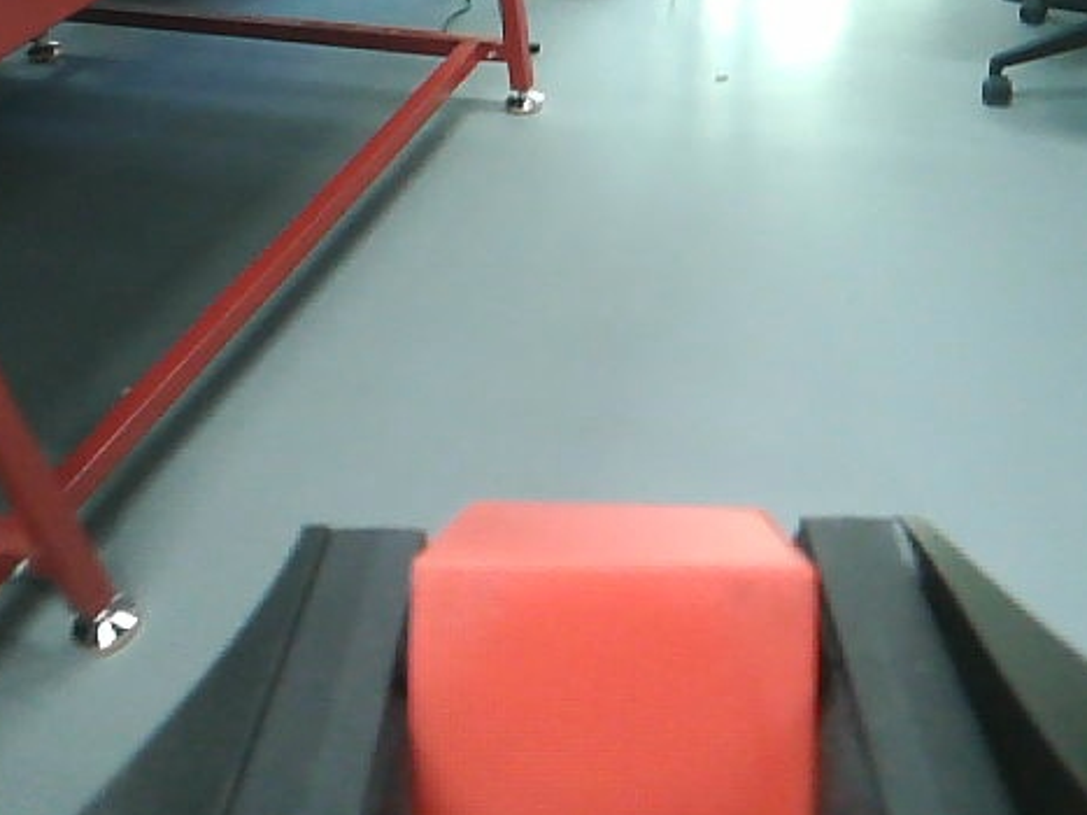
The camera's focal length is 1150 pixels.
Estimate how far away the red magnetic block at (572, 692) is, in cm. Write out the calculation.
Actual span ~ 3.2 cm
Endpoints: (410, 692), (815, 692)
Apparent span = 815 - 410 = 405 px
Depth = focal length * actual span / apparent span = 1150 * 3.2 / 405 = 9.1 cm
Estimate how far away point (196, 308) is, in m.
1.884
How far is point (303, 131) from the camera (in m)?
2.334
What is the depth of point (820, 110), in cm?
222.1
